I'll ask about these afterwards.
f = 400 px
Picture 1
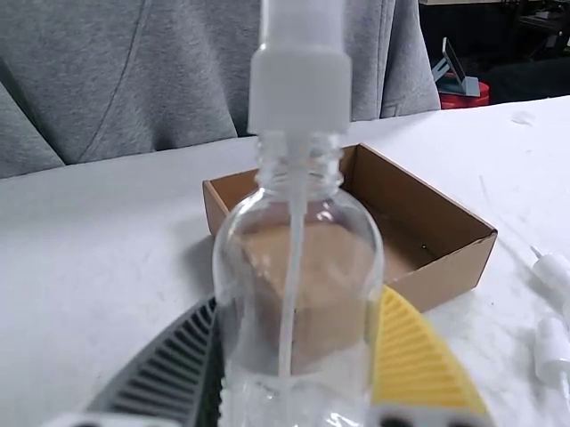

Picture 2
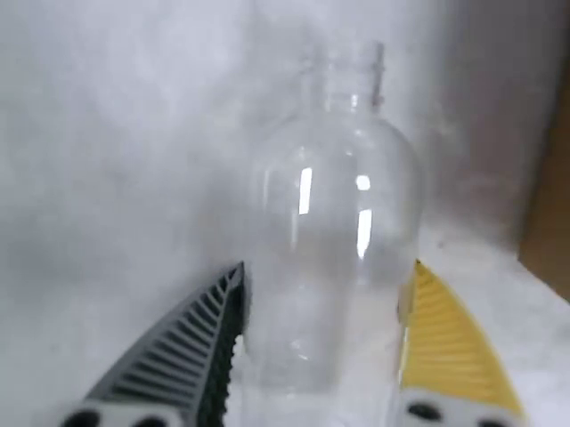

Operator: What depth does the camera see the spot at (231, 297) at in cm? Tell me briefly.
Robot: Around 13.0 centimeters.
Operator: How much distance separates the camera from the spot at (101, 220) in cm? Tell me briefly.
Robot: The camera is 12.7 centimeters from the spot at (101, 220).
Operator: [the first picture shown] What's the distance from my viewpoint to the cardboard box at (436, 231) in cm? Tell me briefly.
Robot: Roughly 30.2 centimeters.
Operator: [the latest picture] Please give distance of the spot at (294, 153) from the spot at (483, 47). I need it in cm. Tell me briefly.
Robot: Estimated: 6.0 centimeters.
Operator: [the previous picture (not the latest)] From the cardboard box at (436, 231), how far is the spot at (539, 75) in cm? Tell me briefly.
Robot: Somewhere around 146.7 centimeters.
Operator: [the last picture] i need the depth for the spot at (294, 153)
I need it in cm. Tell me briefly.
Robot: Its depth is about 12.8 centimeters.
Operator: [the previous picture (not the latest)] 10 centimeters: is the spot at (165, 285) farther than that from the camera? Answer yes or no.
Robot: Yes.
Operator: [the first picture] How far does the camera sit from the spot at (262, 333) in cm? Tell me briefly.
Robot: The camera is 9.7 centimeters from the spot at (262, 333).
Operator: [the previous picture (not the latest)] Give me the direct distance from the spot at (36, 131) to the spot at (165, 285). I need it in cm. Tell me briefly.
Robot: That's roughly 23.9 centimeters.
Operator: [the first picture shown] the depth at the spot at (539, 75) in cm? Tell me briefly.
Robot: It's roughly 142.9 centimeters from the lens.
